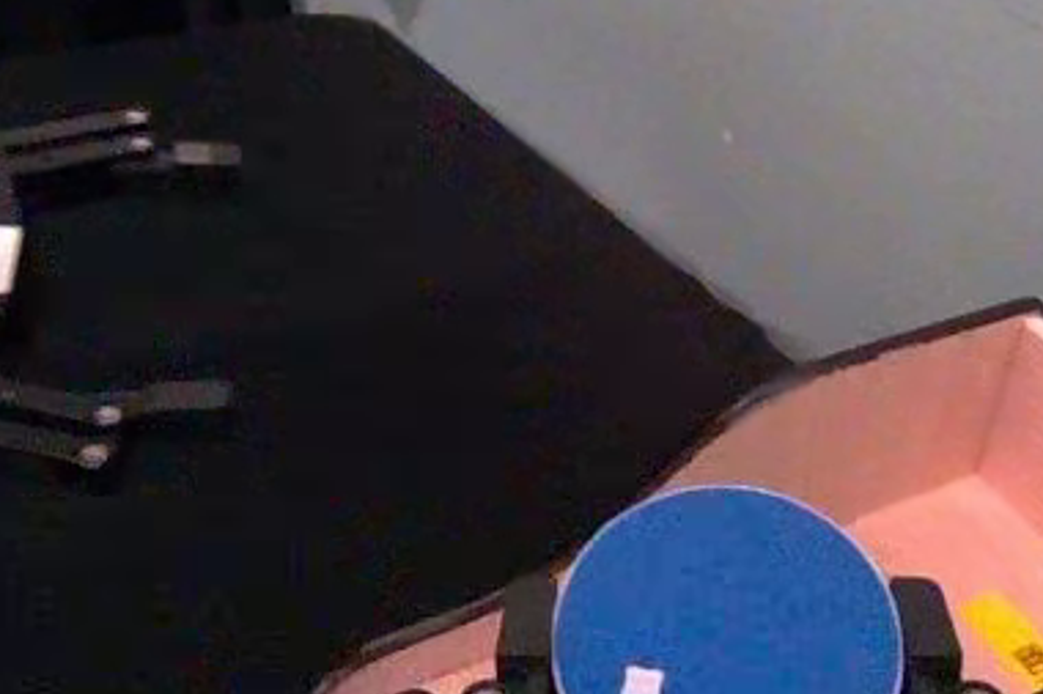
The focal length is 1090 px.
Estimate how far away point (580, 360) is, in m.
0.47
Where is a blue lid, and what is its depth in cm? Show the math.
Position in the image: (725, 632)
Opposite edges: (555, 648), (901, 648)
Size in pixels = 901 - 555 = 346 px
Physical size ~ 4.5 cm
Distance = focal length * physical size / size in pixels = 1090 * 4.5 / 346 = 14.2 cm
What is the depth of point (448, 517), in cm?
38.6
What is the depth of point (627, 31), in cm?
51.6
